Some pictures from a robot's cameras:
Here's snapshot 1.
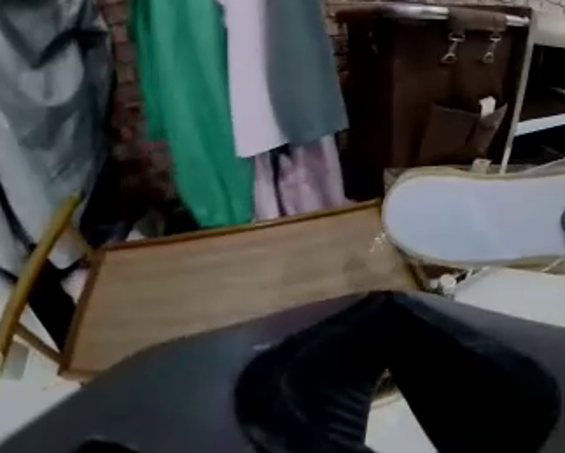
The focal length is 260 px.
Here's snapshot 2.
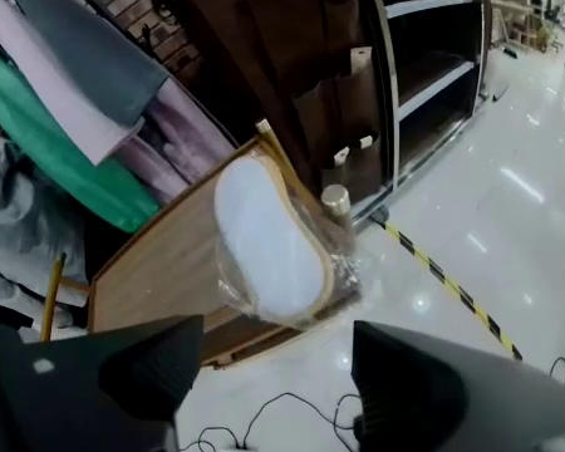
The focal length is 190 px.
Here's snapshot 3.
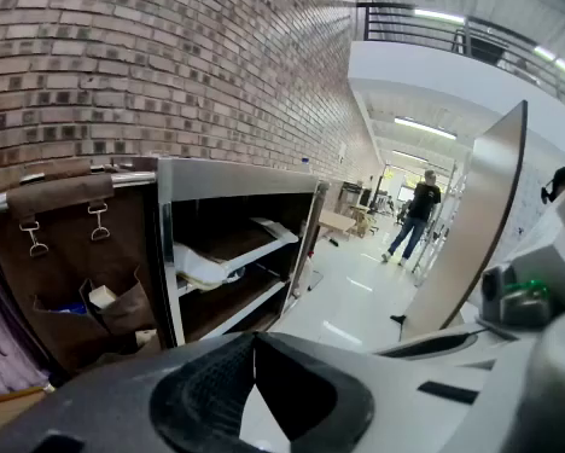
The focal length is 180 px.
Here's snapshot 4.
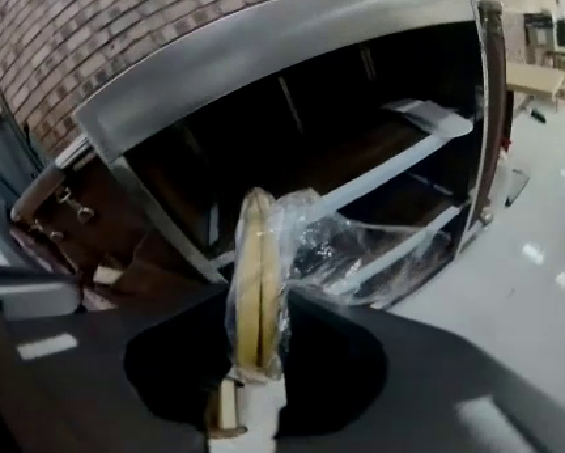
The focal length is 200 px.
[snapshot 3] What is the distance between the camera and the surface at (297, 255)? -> 103.5 centimetres
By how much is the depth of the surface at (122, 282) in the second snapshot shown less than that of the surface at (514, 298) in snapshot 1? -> 53.6 centimetres
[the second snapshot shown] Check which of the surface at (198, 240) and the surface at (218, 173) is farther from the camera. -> the surface at (218, 173)
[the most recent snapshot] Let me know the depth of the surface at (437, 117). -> 36.2 centimetres
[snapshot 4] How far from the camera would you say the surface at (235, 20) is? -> 13.6 centimetres
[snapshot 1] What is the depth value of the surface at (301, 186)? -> 64.7 centimetres
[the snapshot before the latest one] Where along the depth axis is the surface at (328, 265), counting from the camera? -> 250.8 centimetres
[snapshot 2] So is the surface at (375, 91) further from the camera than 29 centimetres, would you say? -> yes
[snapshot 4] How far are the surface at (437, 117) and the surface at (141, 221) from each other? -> 65.6 centimetres
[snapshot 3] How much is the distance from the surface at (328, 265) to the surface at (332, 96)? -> 216.7 centimetres
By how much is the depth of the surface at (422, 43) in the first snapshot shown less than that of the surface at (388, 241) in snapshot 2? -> 43.3 centimetres
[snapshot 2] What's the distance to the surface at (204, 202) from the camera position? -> 35.0 centimetres
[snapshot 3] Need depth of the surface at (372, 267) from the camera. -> 281.7 centimetres
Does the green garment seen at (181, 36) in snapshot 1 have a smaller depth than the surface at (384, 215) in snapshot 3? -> yes
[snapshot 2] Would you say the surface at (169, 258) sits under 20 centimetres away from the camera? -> no
